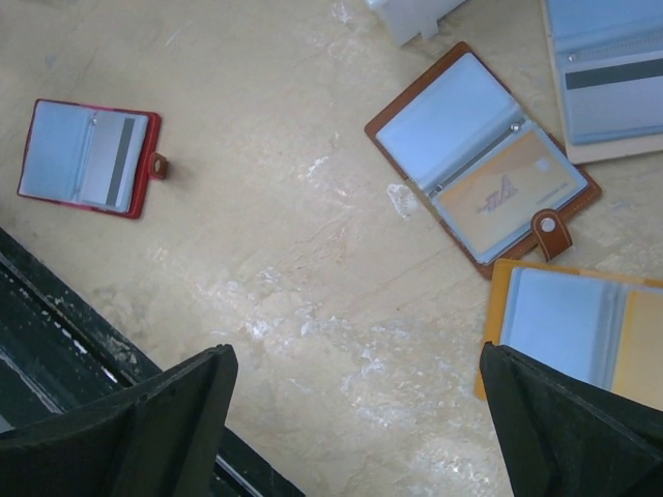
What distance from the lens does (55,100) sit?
18.96 inches

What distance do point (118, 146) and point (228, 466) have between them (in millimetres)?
314

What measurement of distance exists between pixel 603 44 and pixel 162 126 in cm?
38.3

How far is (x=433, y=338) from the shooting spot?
341mm

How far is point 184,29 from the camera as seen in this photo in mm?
445

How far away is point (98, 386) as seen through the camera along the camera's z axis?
0.440 metres

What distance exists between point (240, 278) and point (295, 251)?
57mm

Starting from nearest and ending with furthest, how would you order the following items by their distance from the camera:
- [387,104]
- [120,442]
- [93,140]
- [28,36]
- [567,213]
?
[120,442] → [567,213] → [387,104] → [93,140] → [28,36]

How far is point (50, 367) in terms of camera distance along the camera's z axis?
1.513ft

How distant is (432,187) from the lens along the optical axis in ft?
1.119

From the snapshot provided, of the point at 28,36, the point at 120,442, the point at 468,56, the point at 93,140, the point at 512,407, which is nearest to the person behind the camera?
the point at 120,442

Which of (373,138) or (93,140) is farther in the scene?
(93,140)

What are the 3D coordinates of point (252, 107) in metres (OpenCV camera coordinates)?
(-0.070, -0.127, 0.412)

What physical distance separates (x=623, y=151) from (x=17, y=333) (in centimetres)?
57.7

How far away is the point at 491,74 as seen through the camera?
1.087 ft

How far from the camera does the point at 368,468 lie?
350 millimetres

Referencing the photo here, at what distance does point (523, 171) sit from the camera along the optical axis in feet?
1.048

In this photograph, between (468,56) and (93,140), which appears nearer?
(468,56)

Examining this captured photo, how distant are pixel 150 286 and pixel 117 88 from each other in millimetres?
204

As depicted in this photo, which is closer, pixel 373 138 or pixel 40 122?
pixel 373 138

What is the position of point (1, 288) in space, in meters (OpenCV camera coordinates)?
(-0.346, 0.042, 0.493)

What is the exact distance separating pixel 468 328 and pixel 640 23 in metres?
0.251

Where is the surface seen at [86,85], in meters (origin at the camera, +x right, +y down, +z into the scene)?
(-0.252, -0.168, 0.481)
